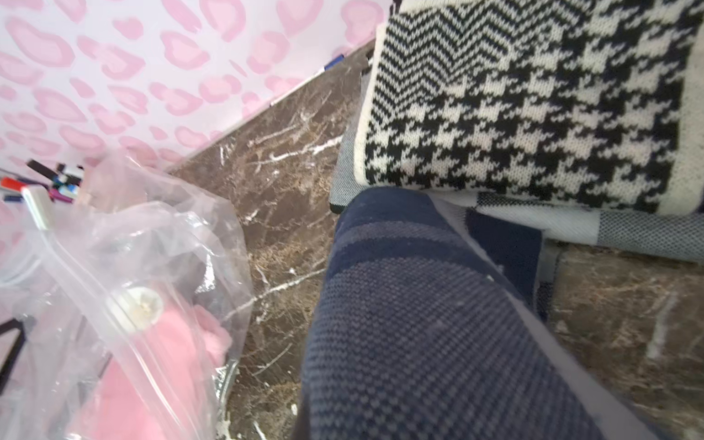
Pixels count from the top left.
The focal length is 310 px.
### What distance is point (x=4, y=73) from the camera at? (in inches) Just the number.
16.8

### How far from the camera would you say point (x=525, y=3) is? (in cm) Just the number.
24.0

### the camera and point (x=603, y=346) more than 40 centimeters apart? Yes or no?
No

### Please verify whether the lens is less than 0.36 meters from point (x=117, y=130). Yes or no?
No

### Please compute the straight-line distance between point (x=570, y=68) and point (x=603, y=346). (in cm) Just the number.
17.7

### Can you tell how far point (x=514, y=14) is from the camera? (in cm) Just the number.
24.3

